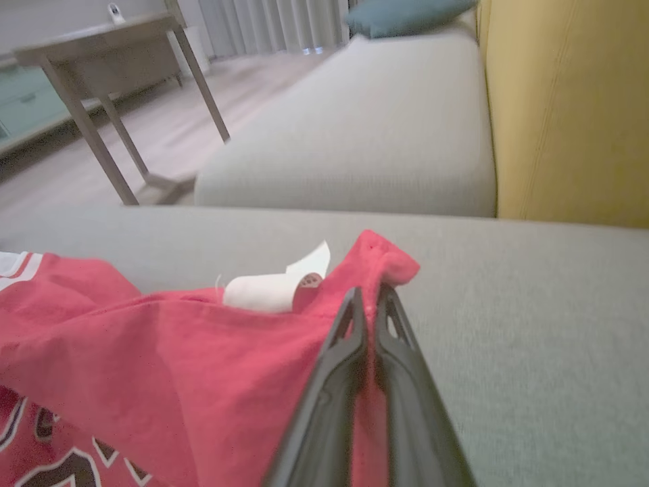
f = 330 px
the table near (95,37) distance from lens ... 936 mm
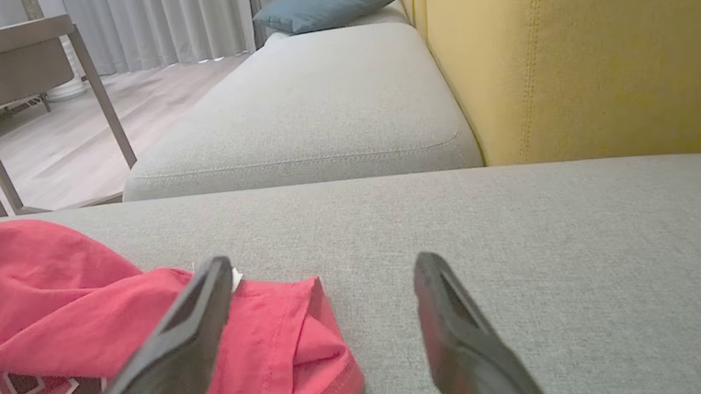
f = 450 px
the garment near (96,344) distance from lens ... 215 mm
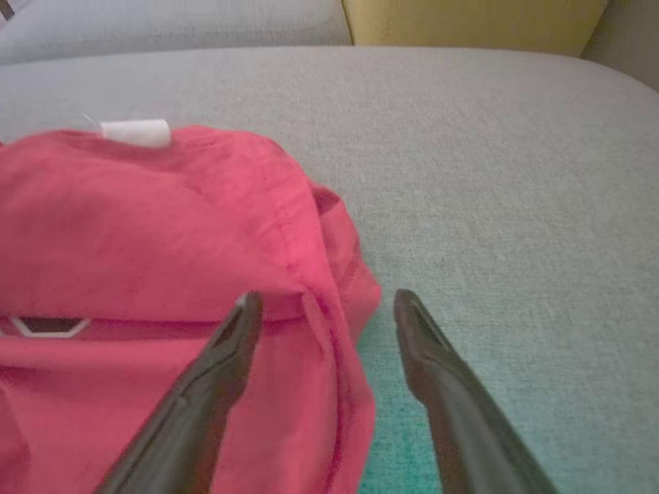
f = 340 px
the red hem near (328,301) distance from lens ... 113 mm
